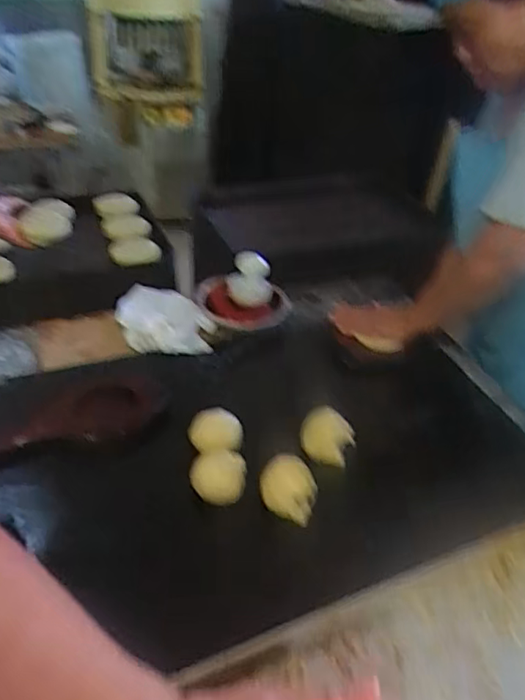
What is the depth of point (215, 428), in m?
0.826
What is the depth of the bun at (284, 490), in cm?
78.0
